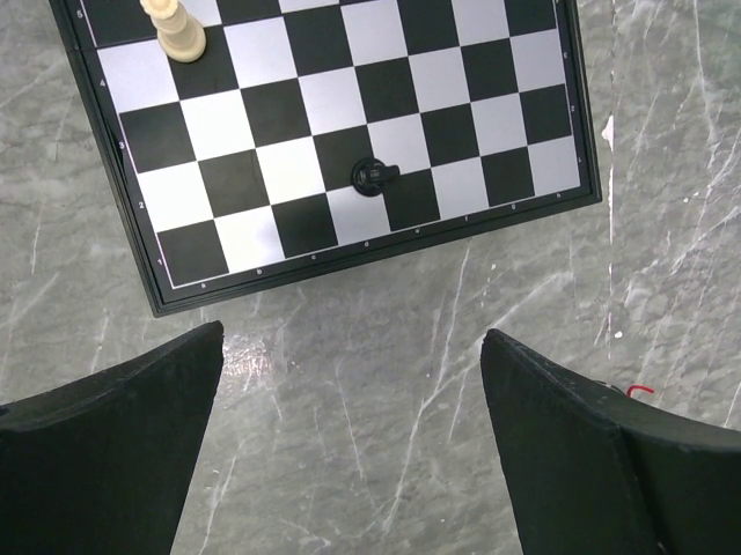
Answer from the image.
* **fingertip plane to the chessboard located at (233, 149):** 0.15m
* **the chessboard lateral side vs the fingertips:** left
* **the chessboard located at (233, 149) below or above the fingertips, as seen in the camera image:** above
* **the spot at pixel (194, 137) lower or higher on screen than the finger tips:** higher
